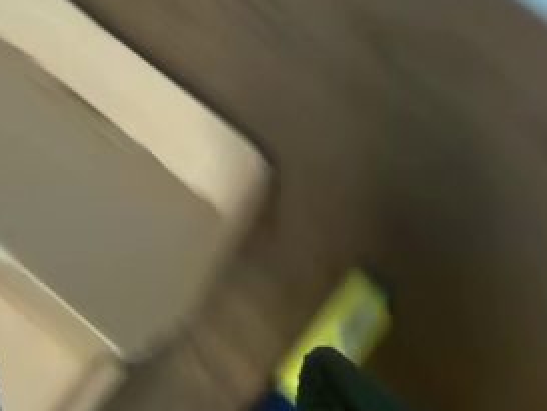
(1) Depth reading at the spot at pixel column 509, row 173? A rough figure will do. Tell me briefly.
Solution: 44cm from the camera.
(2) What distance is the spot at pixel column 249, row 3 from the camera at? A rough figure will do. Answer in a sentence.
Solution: It's roughly 41cm from the lens.
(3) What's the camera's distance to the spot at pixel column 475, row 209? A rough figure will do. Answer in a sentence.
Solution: That's 42cm.
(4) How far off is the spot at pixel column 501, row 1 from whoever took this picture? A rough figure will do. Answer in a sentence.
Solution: The depth is 47cm.
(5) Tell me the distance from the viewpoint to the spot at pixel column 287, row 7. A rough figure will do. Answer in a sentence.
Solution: That's 42cm.
